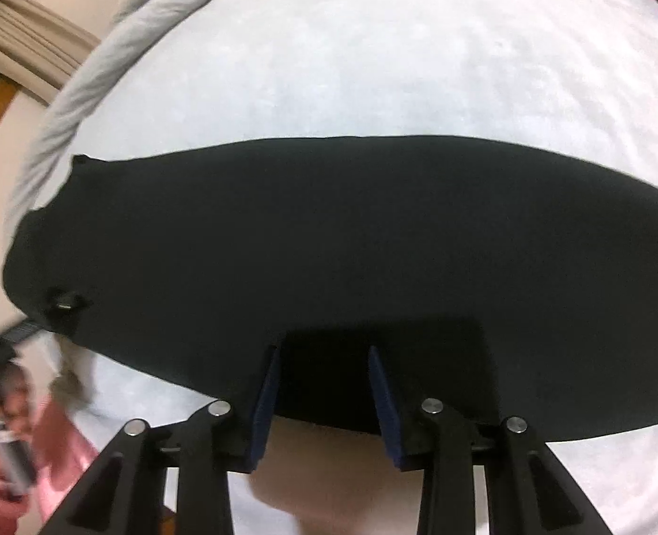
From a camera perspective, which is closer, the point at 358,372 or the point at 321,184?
the point at 358,372

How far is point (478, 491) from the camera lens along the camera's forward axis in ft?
0.299

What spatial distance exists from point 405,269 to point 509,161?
8.3cm

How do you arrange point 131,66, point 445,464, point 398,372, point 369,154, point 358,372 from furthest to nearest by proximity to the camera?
point 131,66, point 369,154, point 358,372, point 398,372, point 445,464

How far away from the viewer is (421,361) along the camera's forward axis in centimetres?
12.0

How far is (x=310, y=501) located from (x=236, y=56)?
0.395 metres

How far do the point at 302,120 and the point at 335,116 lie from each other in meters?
0.024

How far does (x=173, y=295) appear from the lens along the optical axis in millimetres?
169

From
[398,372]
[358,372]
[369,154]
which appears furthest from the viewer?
[369,154]

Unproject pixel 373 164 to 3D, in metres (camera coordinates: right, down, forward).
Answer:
(0.024, -0.056, 0.152)

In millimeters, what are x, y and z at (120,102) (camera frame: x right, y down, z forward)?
(-373, -302, 362)

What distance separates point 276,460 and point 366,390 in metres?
0.065

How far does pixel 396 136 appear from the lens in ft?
0.499

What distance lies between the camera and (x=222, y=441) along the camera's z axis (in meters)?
0.064

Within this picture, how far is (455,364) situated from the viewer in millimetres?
115

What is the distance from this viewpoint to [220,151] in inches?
7.78

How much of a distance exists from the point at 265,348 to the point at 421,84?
0.187 meters

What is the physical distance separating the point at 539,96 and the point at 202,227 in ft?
0.778

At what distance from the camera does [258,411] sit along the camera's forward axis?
3.03 inches

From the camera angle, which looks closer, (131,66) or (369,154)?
(369,154)

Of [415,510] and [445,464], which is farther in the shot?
[415,510]

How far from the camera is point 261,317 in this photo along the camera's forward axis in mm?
147

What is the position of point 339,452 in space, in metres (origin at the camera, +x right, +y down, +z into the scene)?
(0.005, 0.088, 0.119)
